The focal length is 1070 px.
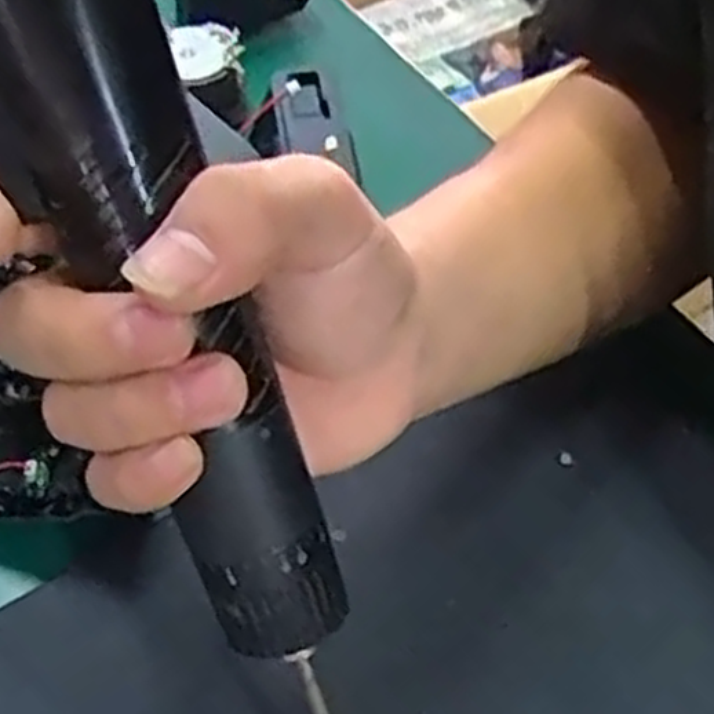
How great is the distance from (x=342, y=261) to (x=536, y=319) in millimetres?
108

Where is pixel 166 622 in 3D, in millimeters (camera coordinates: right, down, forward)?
(-61, 86, 333)

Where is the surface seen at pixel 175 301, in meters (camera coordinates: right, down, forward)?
(-0.035, -0.011, 0.206)

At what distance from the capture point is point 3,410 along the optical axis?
0.37 m

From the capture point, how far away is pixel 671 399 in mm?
423

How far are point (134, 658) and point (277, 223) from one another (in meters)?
0.17

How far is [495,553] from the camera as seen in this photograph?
1.221 feet

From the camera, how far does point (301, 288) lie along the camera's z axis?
0.24 metres

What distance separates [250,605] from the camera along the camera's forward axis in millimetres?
253

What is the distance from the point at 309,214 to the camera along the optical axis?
0.738 ft

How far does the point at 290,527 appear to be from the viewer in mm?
249

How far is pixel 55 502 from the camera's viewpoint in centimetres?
36.6

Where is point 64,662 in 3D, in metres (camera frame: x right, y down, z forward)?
(-0.093, 0.097, 0.324)

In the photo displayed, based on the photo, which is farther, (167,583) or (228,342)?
(167,583)

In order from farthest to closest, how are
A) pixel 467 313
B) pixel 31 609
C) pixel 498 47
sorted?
pixel 498 47 → pixel 31 609 → pixel 467 313

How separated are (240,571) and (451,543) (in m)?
0.14

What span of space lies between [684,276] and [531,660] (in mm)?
152

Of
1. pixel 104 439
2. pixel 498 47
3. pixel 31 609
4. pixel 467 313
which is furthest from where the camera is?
pixel 498 47

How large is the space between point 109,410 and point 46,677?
0.14m

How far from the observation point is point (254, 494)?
244mm

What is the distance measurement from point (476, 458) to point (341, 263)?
0.17 meters

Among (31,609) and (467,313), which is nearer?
(467,313)
